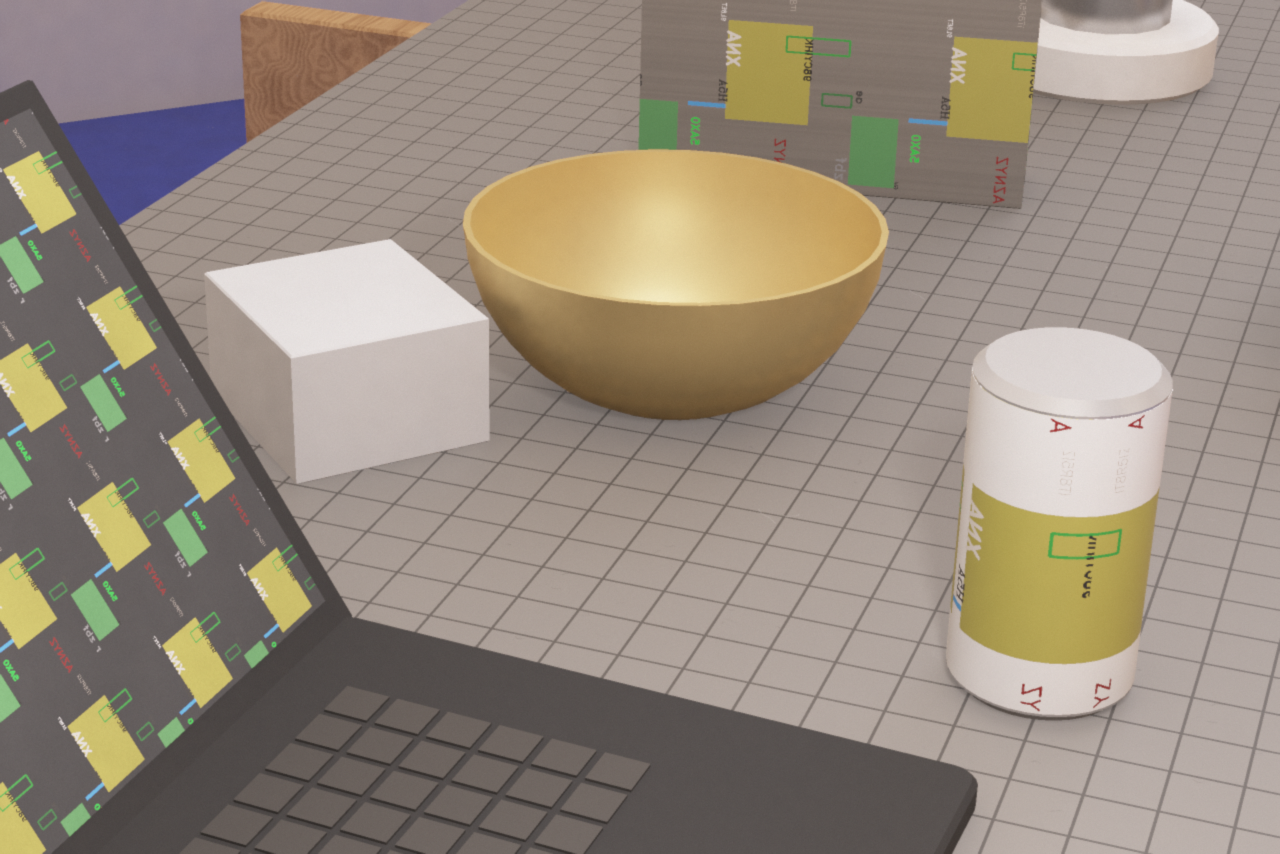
Which is nearer to us in this shot, the bowl at (674, 255) or the box at (348, 359)?
The box.
the can at (1056, 521) further from lens than point (789, 208)
Yes or no?
No.
Of point (606, 149) and point (217, 153), which has the smaller depth?
Point (606, 149).
Which one's nearer, point (930, 185) or point (1262, 459)?
Point (1262, 459).
Is it more than 100 cm from the camera to point (508, 695)? Yes or no?
No.
Say the depth of point (117, 655).
76.9 cm.
Next, the distance between the bowl at (674, 255) and the can at (1056, 521).
36.9 cm.
